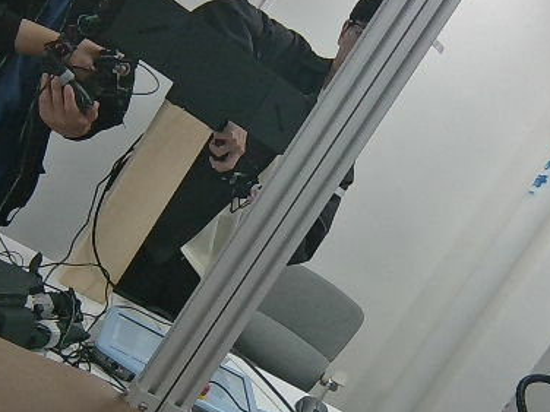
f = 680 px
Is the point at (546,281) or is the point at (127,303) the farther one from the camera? The farther one is the point at (546,281).
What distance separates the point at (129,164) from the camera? I'd say 1.27 metres.
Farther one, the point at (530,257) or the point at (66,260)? The point at (530,257) is farther.
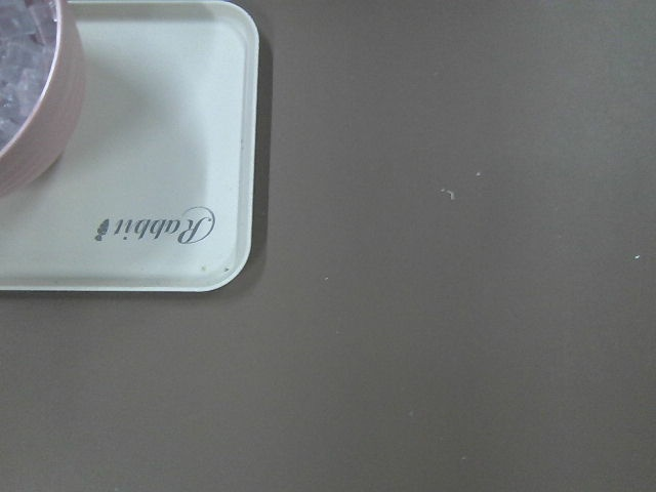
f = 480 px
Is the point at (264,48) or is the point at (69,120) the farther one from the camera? The farther one is the point at (264,48).
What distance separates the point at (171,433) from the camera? I'd say 0.34 metres.
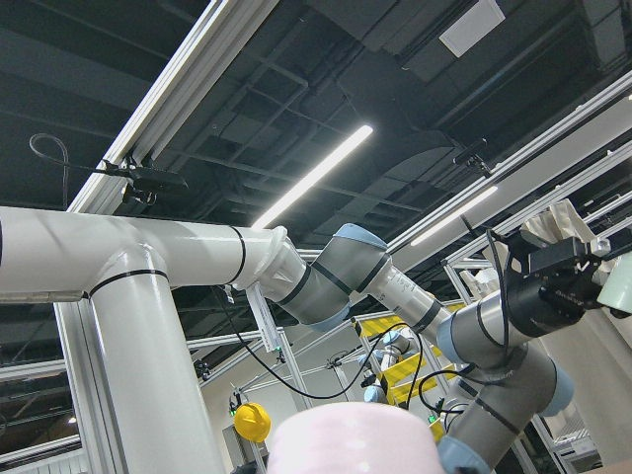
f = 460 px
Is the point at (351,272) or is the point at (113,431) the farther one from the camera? The farther one is the point at (351,272).
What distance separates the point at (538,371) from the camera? I'd say 0.64 metres.
